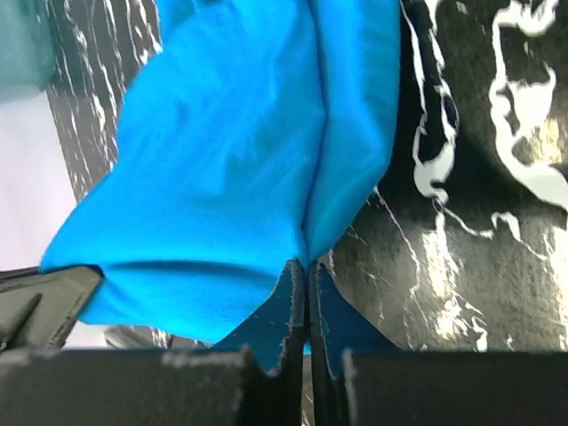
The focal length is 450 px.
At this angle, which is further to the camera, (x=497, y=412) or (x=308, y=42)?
(x=308, y=42)

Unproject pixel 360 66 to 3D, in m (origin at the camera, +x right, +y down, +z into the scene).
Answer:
(0.031, -0.059, 0.180)

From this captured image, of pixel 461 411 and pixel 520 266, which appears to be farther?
pixel 520 266

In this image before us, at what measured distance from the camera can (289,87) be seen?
197mm

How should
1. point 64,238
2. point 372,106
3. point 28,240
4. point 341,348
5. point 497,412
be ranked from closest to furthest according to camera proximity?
1. point 497,412
2. point 341,348
3. point 372,106
4. point 64,238
5. point 28,240

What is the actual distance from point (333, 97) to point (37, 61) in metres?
0.555

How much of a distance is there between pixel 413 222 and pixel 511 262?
46mm

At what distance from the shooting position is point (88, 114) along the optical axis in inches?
21.87

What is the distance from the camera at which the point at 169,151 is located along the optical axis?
24.7cm

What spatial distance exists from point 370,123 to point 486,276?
0.077 m

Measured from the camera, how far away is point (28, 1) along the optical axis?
612 millimetres

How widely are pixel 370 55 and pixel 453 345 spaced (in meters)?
0.131

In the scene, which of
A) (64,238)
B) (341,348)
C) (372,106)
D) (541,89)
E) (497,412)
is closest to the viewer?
(497,412)

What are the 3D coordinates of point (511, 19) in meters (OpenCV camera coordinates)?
(0.076, -0.064, 0.144)

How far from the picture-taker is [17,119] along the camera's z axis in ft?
2.381

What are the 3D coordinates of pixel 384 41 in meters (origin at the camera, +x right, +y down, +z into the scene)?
(0.040, -0.069, 0.177)

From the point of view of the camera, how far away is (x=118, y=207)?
24.6cm

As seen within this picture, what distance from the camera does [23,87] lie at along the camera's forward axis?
60.8 cm

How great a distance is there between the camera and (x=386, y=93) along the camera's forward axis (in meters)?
0.179

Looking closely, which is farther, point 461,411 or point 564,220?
point 564,220

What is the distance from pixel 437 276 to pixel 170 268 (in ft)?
0.410

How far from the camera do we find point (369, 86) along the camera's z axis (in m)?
0.180
